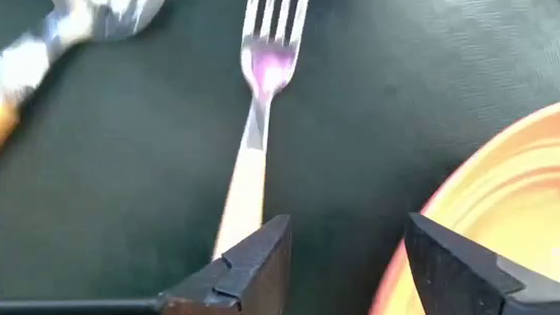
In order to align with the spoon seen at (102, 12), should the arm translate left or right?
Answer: left
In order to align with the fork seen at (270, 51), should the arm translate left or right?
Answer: left
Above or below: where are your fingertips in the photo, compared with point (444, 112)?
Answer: below
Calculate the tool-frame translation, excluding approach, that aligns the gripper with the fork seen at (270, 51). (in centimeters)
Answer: left 3.2 cm, up 5.4 cm
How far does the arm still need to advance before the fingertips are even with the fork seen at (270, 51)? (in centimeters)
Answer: about 5.6 cm
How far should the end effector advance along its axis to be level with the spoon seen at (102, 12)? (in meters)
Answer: about 0.042 m
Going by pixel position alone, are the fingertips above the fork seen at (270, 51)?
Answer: no
